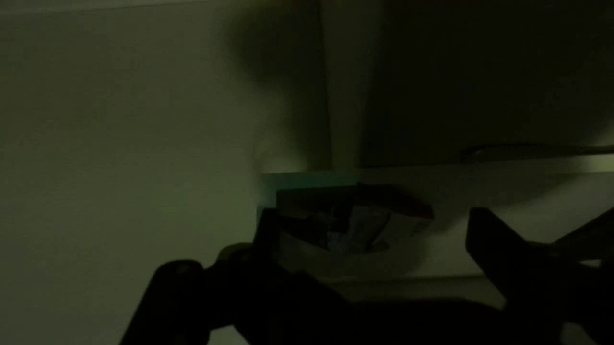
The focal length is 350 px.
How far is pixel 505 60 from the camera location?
0.17 meters

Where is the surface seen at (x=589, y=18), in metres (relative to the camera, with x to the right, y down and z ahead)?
(0.116, -0.065, 0.146)

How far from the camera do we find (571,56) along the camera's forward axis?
0.542 feet

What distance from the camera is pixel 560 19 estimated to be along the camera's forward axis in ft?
0.48

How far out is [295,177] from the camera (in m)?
0.25

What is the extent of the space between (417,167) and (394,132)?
50 mm

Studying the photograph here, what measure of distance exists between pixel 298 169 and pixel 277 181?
0.02 metres

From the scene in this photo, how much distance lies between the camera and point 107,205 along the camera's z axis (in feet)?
0.93

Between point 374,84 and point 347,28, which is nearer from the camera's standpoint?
point 347,28

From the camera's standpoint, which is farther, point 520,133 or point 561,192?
point 561,192

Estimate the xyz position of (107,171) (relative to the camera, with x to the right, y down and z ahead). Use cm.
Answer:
(-13.9, -0.2, 24.2)

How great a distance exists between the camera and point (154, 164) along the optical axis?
239 mm

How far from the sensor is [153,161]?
0.772 feet

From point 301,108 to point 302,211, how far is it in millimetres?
90

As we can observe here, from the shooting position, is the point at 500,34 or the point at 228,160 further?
the point at 228,160

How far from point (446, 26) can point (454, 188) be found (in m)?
0.16

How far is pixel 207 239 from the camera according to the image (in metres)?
0.35

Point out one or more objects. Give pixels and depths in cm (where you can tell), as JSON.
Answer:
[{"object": "carton-like package", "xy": [371, 221], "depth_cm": 23.7}, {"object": "shelf", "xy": [446, 256]}]
